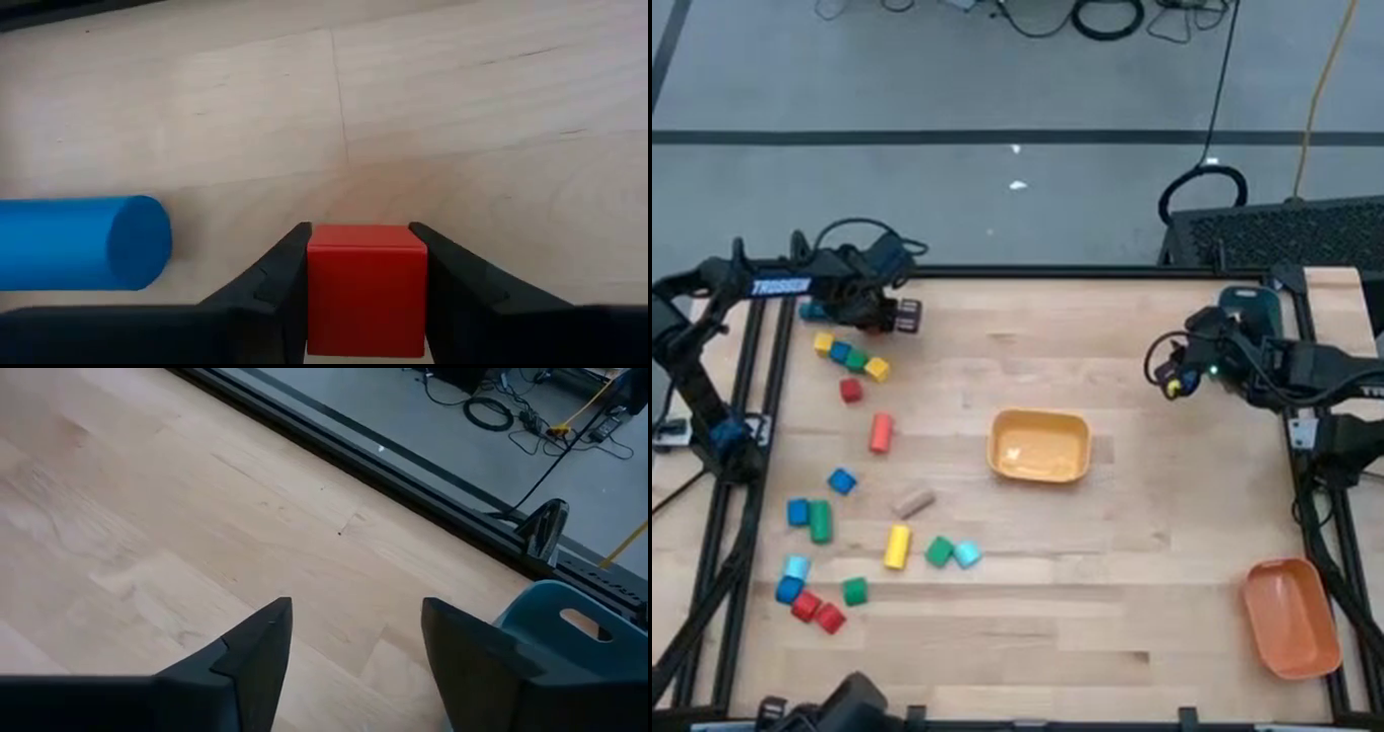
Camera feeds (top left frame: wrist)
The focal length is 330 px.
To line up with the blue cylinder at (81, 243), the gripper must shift left.
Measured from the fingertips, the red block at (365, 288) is 0.04 meters away.
